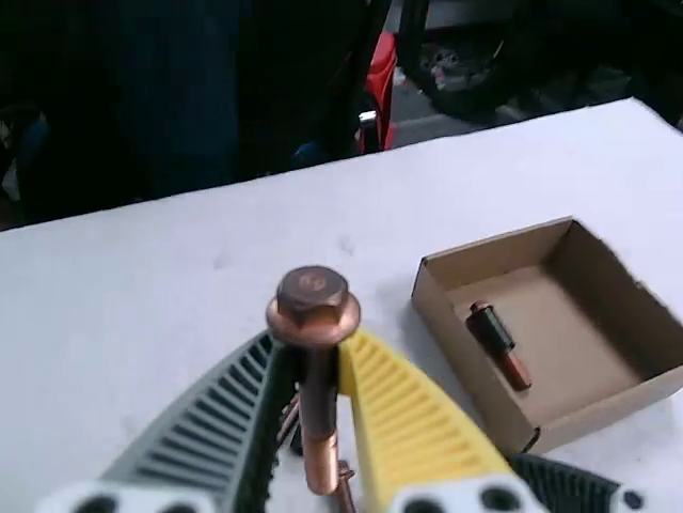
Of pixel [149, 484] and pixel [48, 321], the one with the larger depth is pixel [48, 321].
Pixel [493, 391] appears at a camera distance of 32.2 cm.
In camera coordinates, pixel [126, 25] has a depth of 42.7 cm.
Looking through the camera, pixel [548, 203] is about 51.4 cm away.
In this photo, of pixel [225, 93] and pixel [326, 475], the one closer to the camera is pixel [326, 475].
